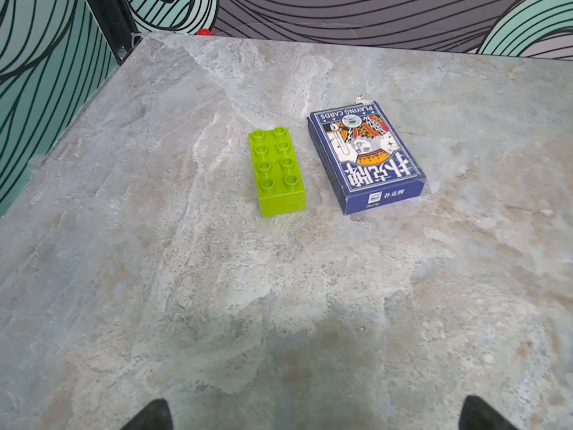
Question: The box at column 374, row 172 — how wide is it in reality in centimeters?
Answer: 6

Question: what is distance between the box at column 374, row 172 and the green brick at column 280, row 188
In centimeters, please.
Answer: 7

Question: i need the depth for the green brick
In centimeters, please.
Answer: 20

Question: Please work out how wide the green brick is. In centimeters, please.
Answer: 3

